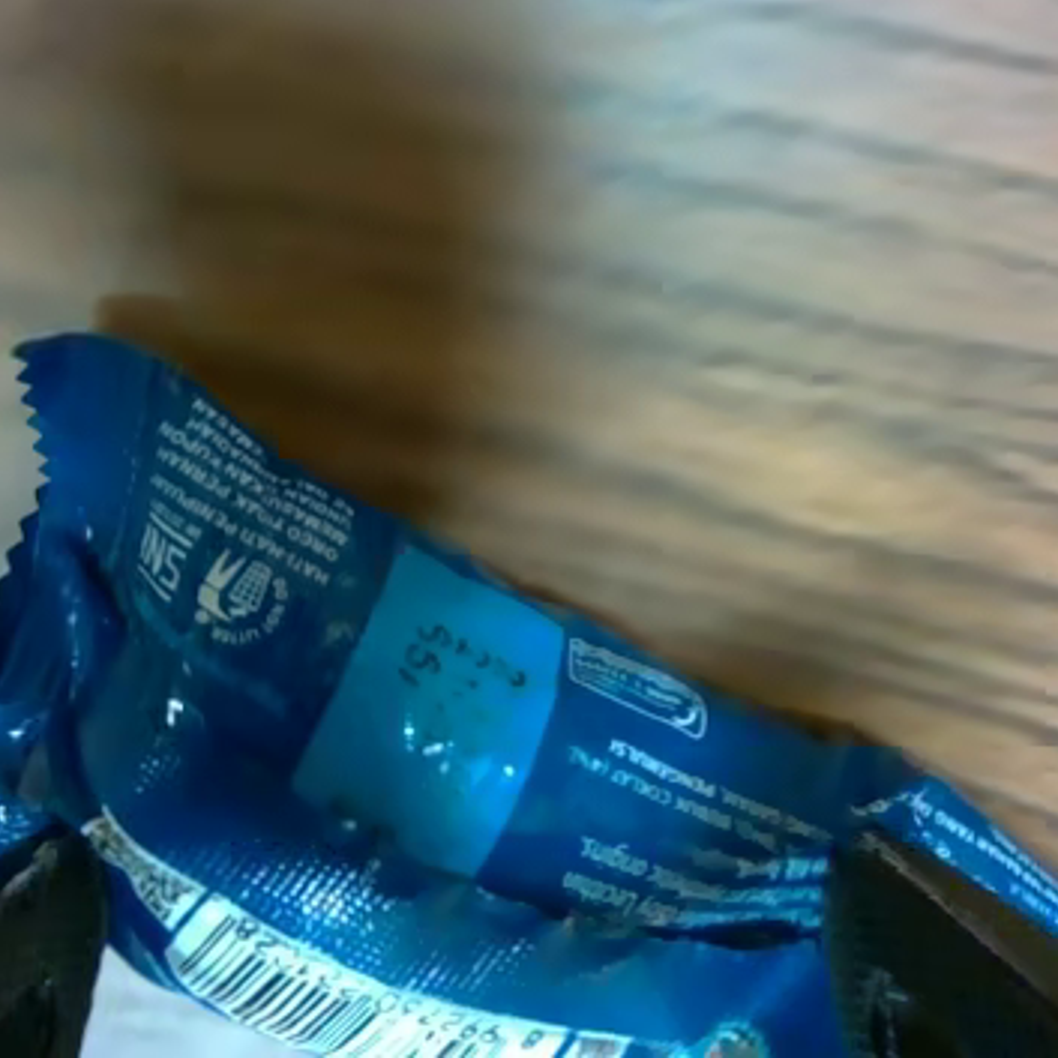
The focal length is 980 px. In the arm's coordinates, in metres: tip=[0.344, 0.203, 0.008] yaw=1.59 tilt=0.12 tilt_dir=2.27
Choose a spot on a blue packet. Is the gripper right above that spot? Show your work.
Blue packet: pixel (466, 843)
Spot straight below the gripper: (459, 871)
Error right in the image ~ 0.000 m
Error up in the image ~ 0.002 m
Image right, in the arm's axes = (cos(yaw), sin(yaw)) = (cos(1.59), sin(1.59)) = (-0.019, 1.000)
Image up, in the arm's axes = (-sin(yaw), cos(yaw)) = (-1.000, -0.019)
Move = error right * image right + error up * image up = 0.000 * (-0.019, 1.000) + 0.002 * (-1.000, -0.019) = (-0.002, 0.000) m
New position = tip + move = (0.344, 0.203) + (-0.002, 0.000) = (0.342, 0.203) m
Length of the move = sqrt((-0.002)**2 + 0.000**2) = 0.002 m
Lined up (within 0.02 m)? 0.002 < 0.02, so yes
